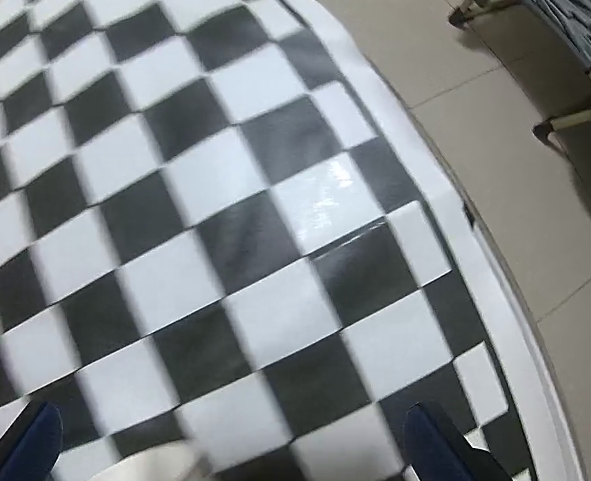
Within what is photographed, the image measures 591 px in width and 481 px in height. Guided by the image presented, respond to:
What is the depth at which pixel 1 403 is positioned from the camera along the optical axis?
188 millimetres

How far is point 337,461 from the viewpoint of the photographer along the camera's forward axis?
0.595 ft

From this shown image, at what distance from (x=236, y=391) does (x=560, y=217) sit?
106.7cm

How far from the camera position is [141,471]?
0.146 m

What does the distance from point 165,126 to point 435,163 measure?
141 millimetres

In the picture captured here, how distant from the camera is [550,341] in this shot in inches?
35.23

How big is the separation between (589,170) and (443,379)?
3.701 ft

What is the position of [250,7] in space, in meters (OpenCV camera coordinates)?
(-0.022, -0.141, 0.229)

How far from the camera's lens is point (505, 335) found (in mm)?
190

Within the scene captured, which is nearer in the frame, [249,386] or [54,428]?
[54,428]

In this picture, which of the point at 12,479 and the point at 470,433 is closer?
the point at 12,479

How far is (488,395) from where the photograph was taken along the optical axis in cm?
18.5

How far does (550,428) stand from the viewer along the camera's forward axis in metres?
0.179

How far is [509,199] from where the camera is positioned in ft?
3.196

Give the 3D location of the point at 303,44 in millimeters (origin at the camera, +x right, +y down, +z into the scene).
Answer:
(8, -110, 223)

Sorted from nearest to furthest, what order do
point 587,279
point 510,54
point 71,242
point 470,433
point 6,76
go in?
point 470,433 → point 71,242 → point 6,76 → point 587,279 → point 510,54

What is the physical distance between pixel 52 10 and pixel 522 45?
1252 millimetres

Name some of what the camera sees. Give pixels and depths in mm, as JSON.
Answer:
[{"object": "black-and-white tablecloth", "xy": [201, 201], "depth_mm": 207}]
